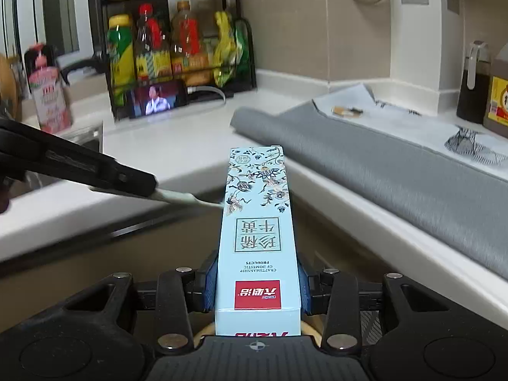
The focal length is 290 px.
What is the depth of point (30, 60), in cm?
56.0
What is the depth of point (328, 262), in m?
0.393
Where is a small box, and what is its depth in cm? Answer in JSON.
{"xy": [257, 284], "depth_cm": 11.7}
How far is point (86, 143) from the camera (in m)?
0.561
